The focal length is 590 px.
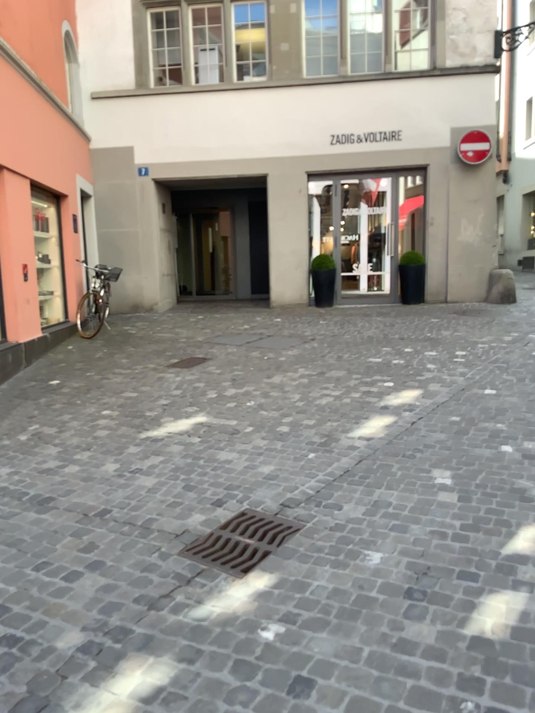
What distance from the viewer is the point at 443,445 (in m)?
3.78

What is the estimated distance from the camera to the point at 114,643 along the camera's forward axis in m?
2.08

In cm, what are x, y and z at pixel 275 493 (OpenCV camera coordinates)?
(4, 77, 327)

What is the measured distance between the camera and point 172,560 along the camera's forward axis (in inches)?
104

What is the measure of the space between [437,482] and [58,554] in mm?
1985

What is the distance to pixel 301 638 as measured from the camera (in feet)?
6.74

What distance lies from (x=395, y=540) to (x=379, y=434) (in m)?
1.43

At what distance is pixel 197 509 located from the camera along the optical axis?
10.2 ft

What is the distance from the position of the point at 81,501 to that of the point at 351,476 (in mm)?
1529

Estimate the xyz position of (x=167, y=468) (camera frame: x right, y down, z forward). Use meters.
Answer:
(-0.63, 0.71, 3.68)

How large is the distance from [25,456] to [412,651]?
9.84ft

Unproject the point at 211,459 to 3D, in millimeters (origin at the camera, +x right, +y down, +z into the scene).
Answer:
(-364, 673, 3777)

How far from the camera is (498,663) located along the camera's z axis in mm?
1872

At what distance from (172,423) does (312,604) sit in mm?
2478

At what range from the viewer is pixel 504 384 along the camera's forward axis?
4.95 meters

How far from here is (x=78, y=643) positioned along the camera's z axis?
209 centimetres

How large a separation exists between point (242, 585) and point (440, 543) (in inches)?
35.6

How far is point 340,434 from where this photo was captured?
411 centimetres
